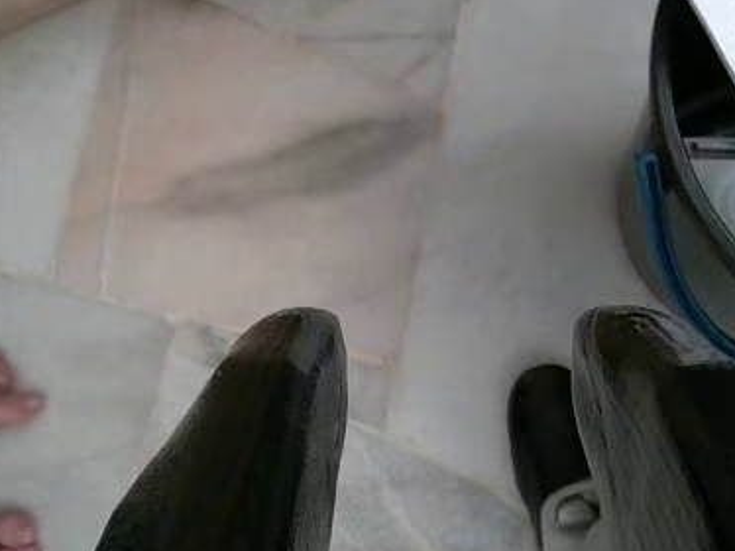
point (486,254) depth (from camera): 0.66 meters
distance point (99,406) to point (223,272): 0.15 meters
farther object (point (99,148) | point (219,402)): point (99,148)
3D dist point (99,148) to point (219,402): 0.70 meters
